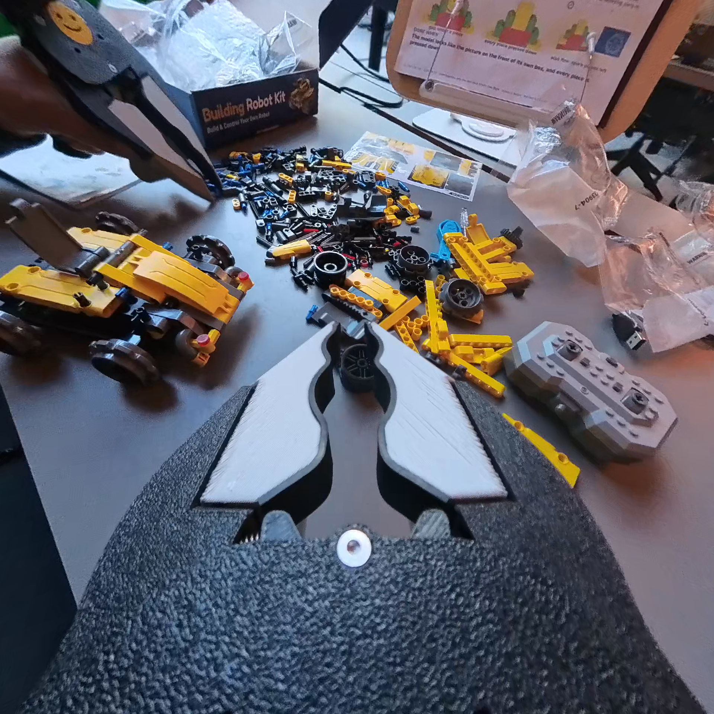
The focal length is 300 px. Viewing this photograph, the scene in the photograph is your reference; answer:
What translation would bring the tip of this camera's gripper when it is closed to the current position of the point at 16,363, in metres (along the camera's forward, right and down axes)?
(0.051, -0.231, 0.018)

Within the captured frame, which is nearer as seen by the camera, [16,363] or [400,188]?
[16,363]

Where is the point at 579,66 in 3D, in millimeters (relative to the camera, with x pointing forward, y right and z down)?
(375, 279, -364)

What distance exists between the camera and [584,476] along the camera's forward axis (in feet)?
0.66

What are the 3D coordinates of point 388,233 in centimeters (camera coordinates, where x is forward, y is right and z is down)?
(32.2, 3.3, -13.2)

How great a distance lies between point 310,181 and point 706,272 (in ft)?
1.43

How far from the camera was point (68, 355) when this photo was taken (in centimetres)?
21.2

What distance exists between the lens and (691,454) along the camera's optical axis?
0.22 m

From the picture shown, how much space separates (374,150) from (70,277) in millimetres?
422

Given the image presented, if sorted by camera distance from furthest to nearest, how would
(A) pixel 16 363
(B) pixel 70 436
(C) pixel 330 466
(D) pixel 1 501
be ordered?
(D) pixel 1 501, (A) pixel 16 363, (B) pixel 70 436, (C) pixel 330 466

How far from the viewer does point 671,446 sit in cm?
22.2

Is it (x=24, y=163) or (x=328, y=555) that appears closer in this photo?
(x=328, y=555)

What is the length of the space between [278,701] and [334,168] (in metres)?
0.47

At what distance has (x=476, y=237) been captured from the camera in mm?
340

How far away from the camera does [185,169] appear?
29.6cm

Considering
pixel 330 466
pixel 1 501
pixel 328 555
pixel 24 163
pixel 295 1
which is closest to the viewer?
pixel 328 555

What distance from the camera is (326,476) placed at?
0.239 ft

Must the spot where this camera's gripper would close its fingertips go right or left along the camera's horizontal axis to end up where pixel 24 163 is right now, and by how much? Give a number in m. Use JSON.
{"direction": "left", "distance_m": 0.359}

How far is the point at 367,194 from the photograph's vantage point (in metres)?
0.34

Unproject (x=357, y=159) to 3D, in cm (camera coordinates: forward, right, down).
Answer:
(43.1, 0.1, -28.4)

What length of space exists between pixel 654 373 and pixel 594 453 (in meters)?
0.12

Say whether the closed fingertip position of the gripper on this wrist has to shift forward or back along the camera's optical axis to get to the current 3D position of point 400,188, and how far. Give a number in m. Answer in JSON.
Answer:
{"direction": "forward", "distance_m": 0.239}

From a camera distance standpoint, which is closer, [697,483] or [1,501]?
[697,483]

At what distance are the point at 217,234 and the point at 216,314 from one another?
14.1 centimetres

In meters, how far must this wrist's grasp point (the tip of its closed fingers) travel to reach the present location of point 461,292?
0.15

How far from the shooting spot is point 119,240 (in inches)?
8.83

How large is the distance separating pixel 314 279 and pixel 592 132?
0.32m
